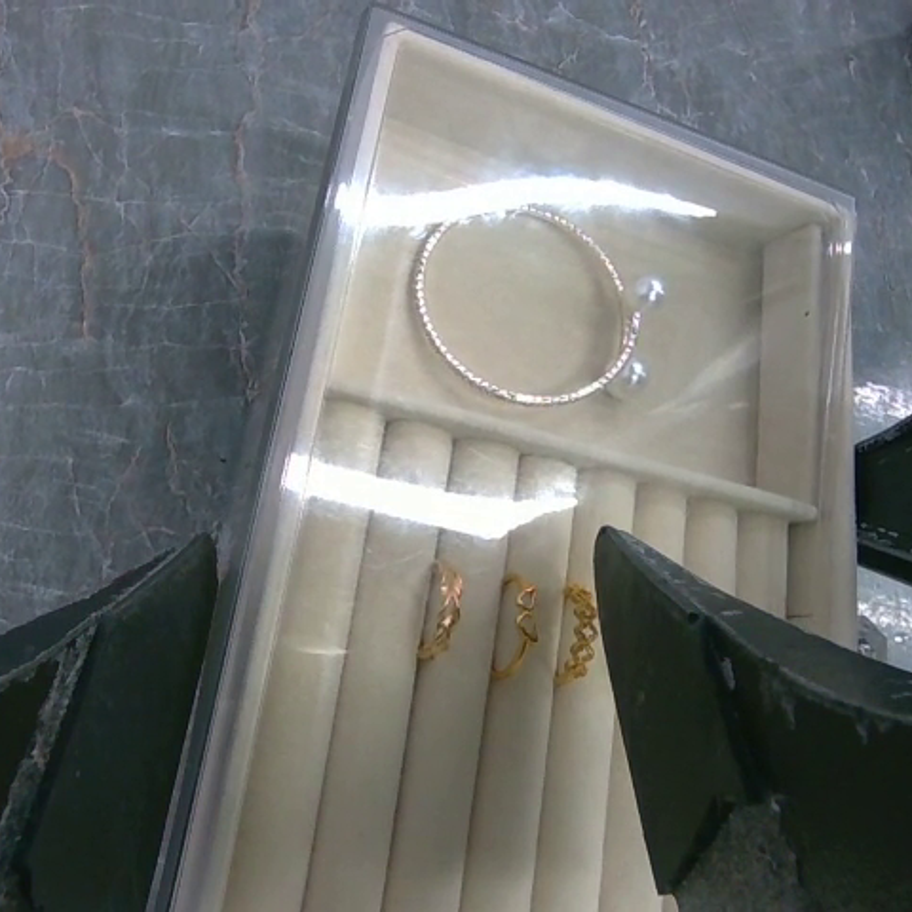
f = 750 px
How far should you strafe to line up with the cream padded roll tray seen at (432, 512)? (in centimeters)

right: 0.6

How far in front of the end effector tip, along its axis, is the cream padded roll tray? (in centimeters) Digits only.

0.9

